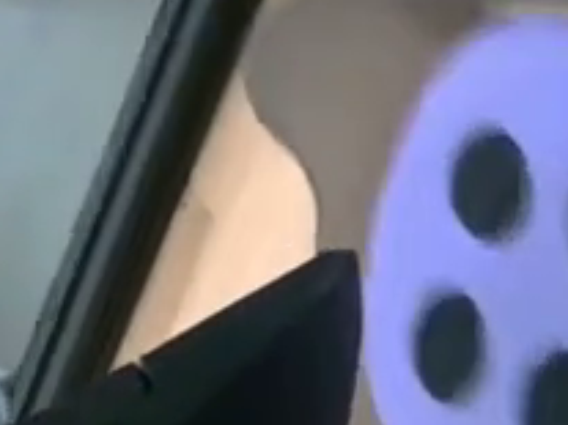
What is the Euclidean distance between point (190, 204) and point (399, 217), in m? 0.18
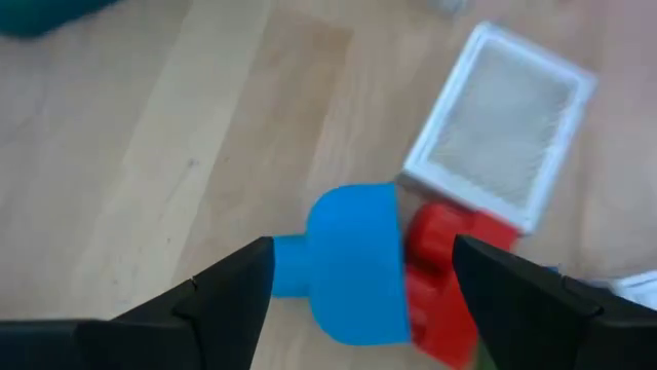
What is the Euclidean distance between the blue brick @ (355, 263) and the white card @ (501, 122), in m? 0.10
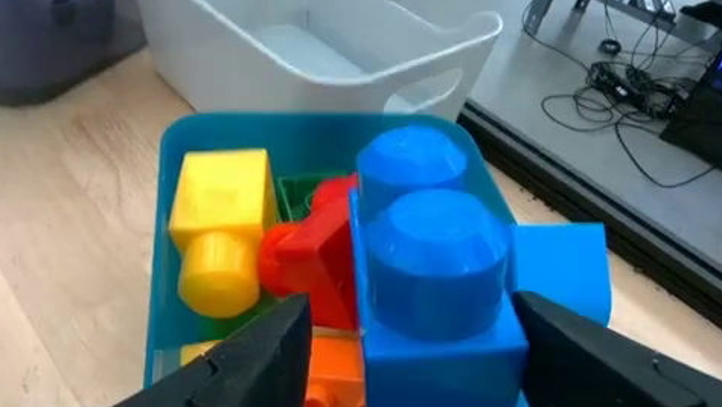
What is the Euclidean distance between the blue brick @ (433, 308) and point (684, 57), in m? 2.92
